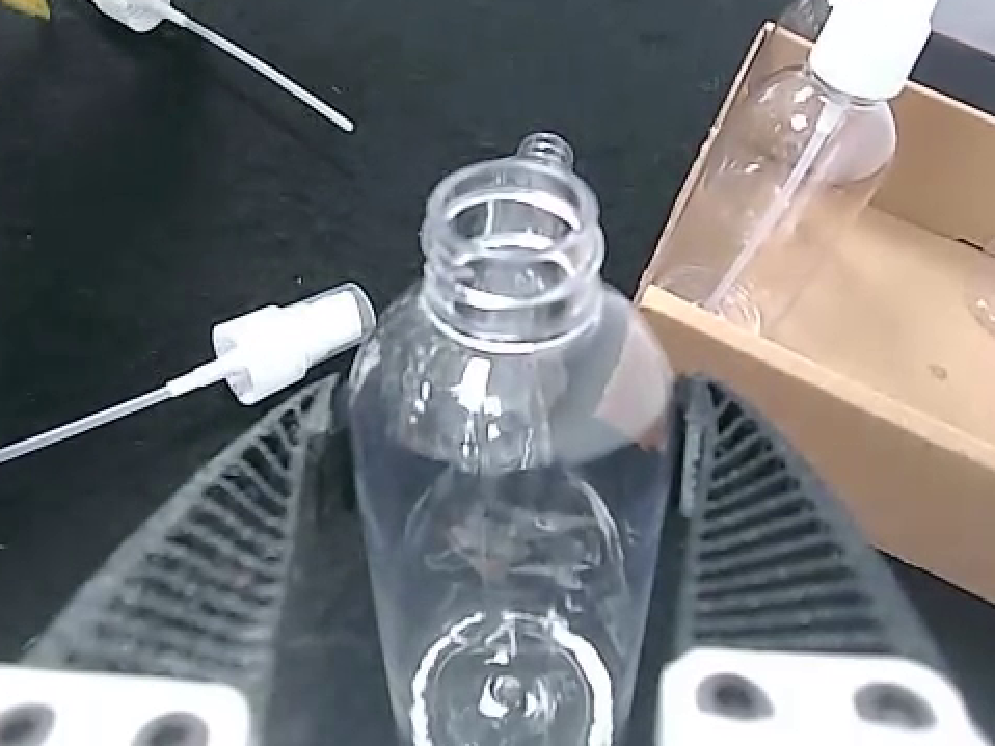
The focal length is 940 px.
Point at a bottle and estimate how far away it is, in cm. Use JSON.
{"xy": [512, 385], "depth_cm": 11.0}
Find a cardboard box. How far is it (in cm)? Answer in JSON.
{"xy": [991, 464], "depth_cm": 23.5}
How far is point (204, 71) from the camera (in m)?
0.356
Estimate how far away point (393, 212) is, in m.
0.328
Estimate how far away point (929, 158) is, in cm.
35.1
